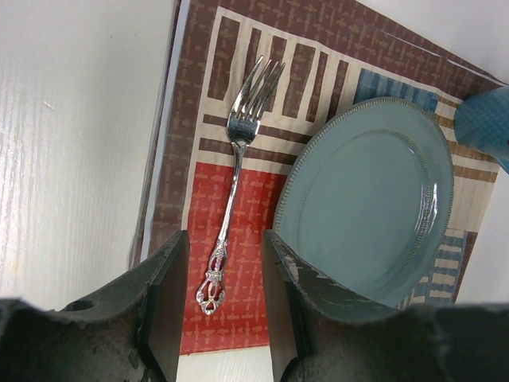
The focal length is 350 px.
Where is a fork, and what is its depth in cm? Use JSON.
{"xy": [254, 95], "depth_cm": 25.9}
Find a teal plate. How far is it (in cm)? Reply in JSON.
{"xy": [363, 214], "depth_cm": 32.9}
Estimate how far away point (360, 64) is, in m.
0.294
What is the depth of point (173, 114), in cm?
23.8
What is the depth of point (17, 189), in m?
0.210
